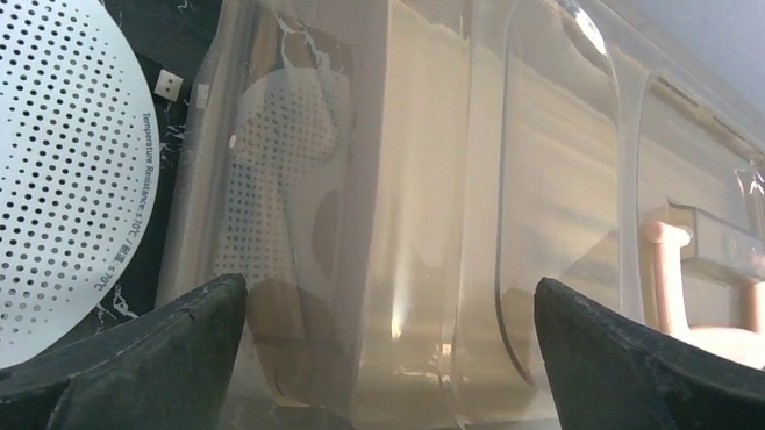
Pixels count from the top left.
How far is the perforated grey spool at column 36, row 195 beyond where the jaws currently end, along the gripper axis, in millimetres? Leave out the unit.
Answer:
54
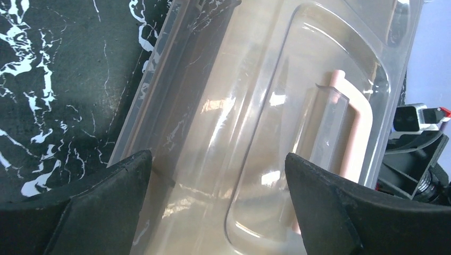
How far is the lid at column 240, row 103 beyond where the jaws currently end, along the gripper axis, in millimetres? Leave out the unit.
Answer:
18
